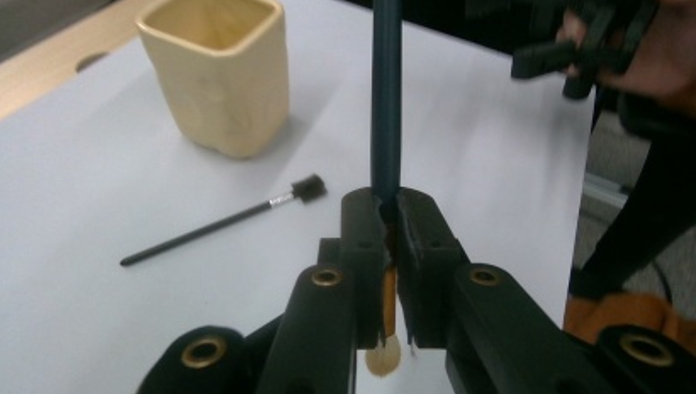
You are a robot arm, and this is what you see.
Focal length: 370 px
Work out whether point (513, 175) or point (284, 36) is the more distant one.
point (513, 175)
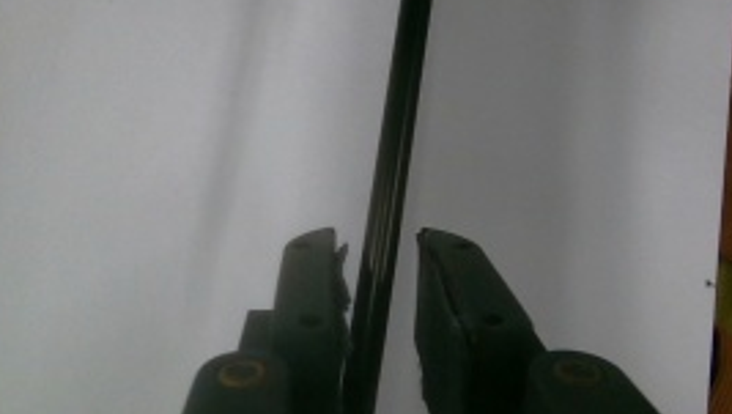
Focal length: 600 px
Work out whether point (571, 371) or point (601, 256) is the more distant one.
point (601, 256)
